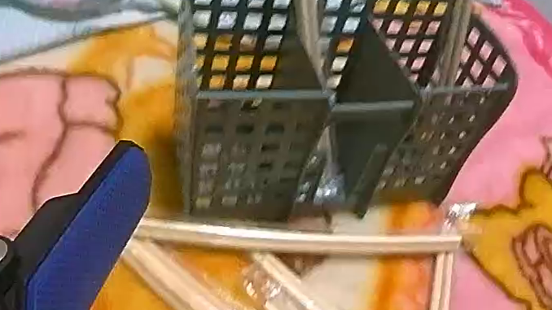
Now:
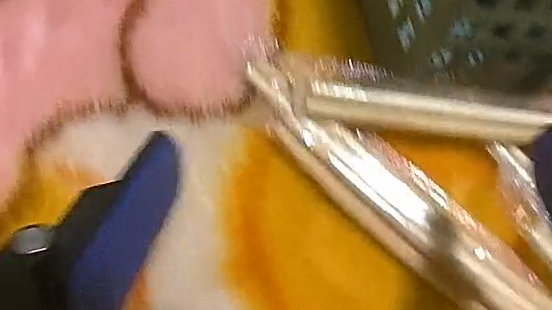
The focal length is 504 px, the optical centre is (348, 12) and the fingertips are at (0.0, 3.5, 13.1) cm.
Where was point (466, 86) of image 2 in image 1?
[235, 217]
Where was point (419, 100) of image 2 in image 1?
[203, 227]
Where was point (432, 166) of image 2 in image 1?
[208, 266]
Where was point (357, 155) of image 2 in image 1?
[161, 260]
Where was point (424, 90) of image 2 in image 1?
[202, 221]
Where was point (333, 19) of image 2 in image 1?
[157, 180]
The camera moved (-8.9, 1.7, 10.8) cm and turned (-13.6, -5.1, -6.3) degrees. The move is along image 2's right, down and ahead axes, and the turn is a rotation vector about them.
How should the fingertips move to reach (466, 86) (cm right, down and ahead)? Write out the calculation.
In image 1: (235, 217)
Lens distortion: too large to triangulate
Estimated depth ≈ 16.9 cm
Right of the camera = (x − centre x) × depth / focal length = (466 − 348) × 16.9 / 504 = 4.0 cm
Down from the camera = (y − centre y) × depth / focal length = (86 − 12) × 16.9 / 504 = 2.5 cm
From the fingertips = (right, down, depth) − fingertips = (4.0, 2.5, 16.9) − (0.0, 3.5, 13.1) = (4.0, -1.0, 3.8) cm
Is that point where the fingertips would close? no
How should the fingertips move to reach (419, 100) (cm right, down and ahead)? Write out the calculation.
In image 1: (203, 227)
Lens distortion: too large to triangulate
Estimated depth ≈ 15.6 cm
Right of the camera = (x − centre x) × depth / focal length = (419 − 348) × 15.6 / 504 = 2.2 cm
Down from the camera = (y − centre y) × depth / focal length = (100 − 12) × 15.6 / 504 = 2.7 cm
From the fingertips = (right, down, depth) − fingertips = (2.2, 2.7, 15.6) − (0.0, 3.5, 13.1) = (2.2, -0.8, 2.5) cm
Is that point where the fingertips would close? no
